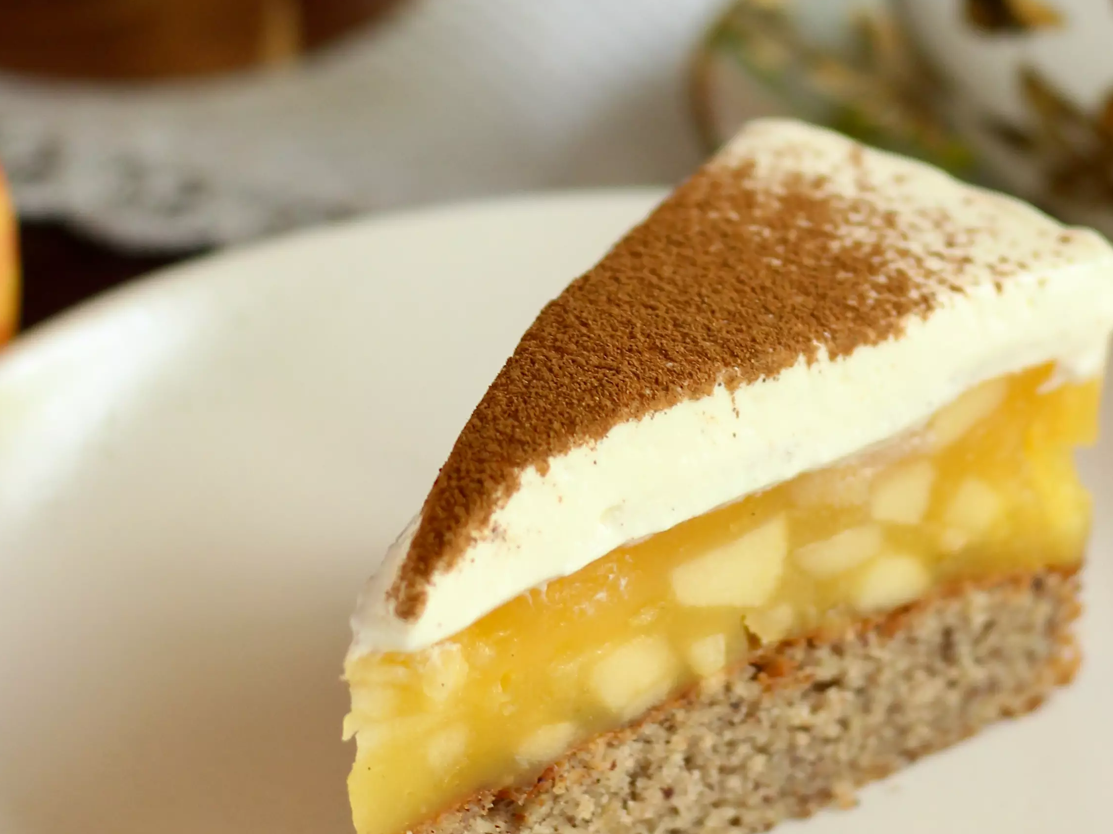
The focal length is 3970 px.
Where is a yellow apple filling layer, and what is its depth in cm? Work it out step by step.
Location: (722, 597)
Edges: (354, 763), (1091, 430)
Size in pixels = √((1091 − 354)² + (763 − 430)²) = 809 px
Physical size ≈ 10.9 cm
Depth = focal length × physical size ÷ size in pixels = 3970 × 10.9 ÷ 809 = 53.5 cm
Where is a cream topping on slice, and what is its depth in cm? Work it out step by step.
Location: (737, 360)
Edges: (361, 606), (1026, 209)
Size in pixels = √((1026 − 361)² + (606 − 209)²) = 774 px
Physical size ≈ 10.3 cm
Depth = focal length × physical size ÷ size in pixels = 3970 × 10.3 ÷ 774 = 52.8 cm
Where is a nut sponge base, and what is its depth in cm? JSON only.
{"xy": [710, 777], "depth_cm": 53.4}
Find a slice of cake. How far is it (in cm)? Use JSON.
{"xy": [722, 548], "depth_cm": 53.2}
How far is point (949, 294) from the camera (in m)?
0.534
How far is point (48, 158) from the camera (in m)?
0.680
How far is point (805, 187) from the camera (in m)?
0.561
